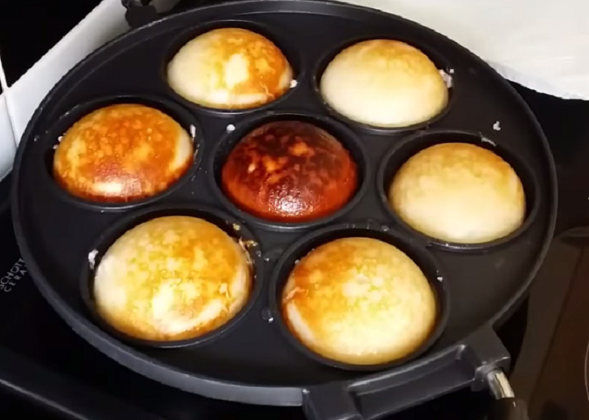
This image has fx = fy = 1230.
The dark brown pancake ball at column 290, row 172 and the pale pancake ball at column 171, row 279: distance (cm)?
about 6.2 cm
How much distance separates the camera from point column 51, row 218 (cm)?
about 43.7 cm
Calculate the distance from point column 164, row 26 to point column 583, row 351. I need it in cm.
about 21.2 cm
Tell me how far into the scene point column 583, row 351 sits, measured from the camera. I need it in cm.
about 43.8 cm
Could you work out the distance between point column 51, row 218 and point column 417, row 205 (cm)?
about 13.1 cm
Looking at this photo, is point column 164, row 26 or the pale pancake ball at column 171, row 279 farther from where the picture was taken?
point column 164, row 26
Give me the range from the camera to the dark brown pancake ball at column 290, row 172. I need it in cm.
about 44.4 cm
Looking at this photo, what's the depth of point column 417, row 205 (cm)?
about 44.6 cm
